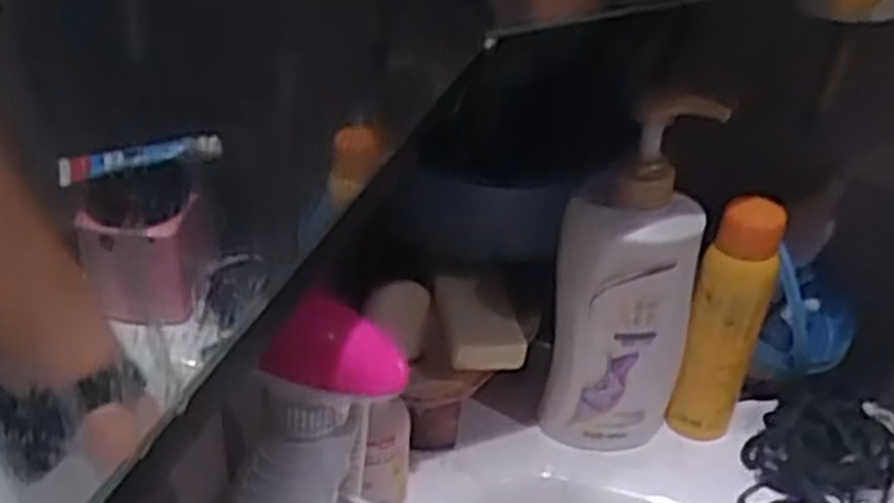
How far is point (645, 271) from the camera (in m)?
0.57
